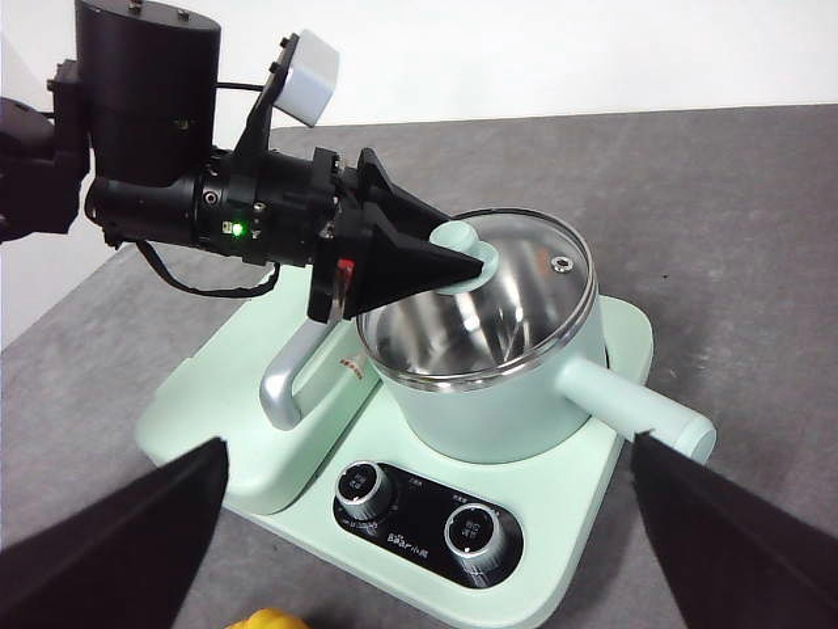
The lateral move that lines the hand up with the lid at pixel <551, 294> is 7.2 centimeters to the right.
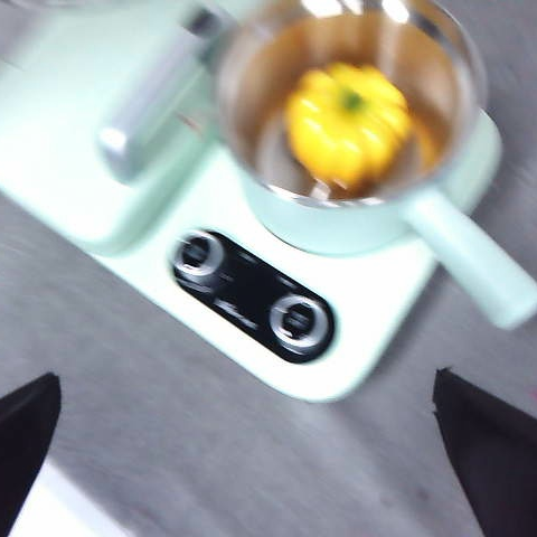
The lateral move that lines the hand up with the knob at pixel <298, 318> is 3.3 centimeters to the right.
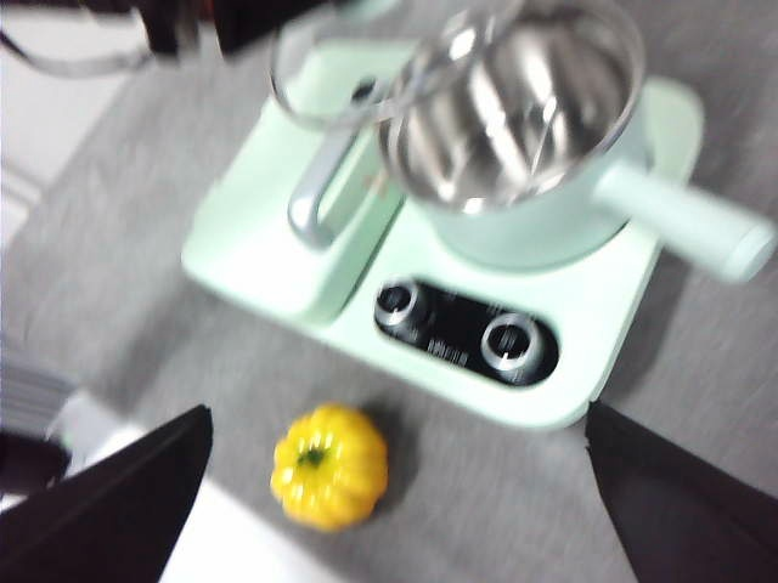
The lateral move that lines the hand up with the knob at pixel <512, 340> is 6.6 centimeters to the right.
